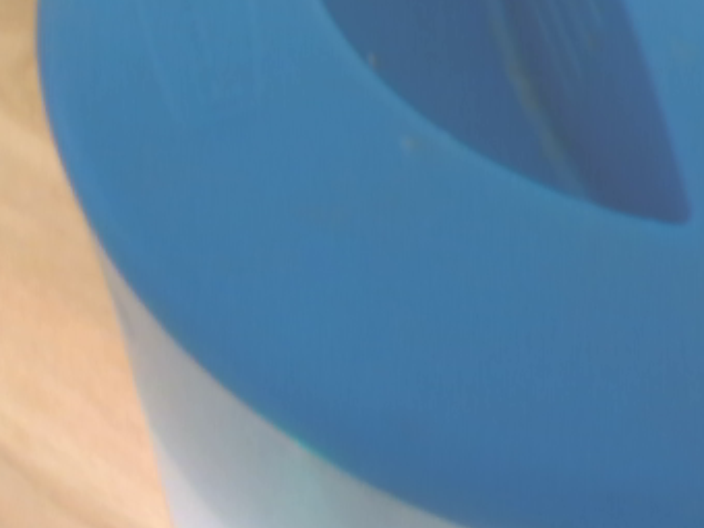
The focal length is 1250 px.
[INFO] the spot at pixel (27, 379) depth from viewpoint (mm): 477
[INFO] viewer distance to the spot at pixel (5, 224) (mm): 488
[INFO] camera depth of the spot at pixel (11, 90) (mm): 500
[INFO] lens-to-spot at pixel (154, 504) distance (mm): 469
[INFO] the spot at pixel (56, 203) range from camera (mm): 491
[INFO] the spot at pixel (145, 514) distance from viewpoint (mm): 468
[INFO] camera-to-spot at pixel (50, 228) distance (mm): 489
